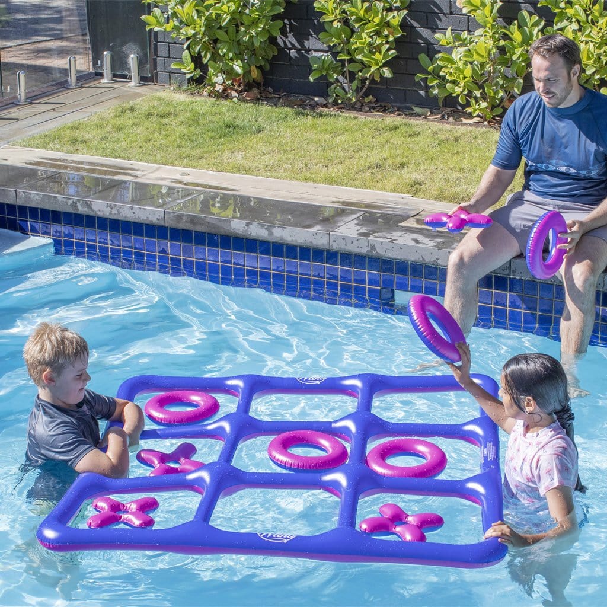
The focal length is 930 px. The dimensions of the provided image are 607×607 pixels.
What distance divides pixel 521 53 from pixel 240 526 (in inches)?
222

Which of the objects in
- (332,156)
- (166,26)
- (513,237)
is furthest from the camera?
(166,26)

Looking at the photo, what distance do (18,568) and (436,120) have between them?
630 cm

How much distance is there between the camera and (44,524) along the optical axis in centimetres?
338

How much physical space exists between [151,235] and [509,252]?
248 centimetres

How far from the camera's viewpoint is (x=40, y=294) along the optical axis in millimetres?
6164

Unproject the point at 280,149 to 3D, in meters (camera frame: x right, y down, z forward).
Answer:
(-0.19, -1.30, 7.86)

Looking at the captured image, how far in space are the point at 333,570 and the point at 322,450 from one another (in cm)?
70

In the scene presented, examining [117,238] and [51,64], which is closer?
[117,238]

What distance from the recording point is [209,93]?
9.64 meters

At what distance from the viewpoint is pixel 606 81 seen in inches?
317

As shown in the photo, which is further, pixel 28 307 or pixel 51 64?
pixel 51 64

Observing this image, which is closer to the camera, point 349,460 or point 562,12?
point 349,460

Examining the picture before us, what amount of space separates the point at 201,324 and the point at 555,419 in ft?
9.79

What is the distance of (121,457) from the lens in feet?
12.3

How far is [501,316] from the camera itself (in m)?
5.50

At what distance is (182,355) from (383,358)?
117cm

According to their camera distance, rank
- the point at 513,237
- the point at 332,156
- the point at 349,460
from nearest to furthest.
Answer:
the point at 349,460 → the point at 513,237 → the point at 332,156

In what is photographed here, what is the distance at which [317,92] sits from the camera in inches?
377

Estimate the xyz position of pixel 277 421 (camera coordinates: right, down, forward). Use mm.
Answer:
(-124, 552, 4375)

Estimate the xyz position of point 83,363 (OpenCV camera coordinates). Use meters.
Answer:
(-0.85, 0.23, 3.59)

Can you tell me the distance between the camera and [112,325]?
19.0 feet

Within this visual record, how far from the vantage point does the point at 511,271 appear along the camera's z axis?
17.4ft
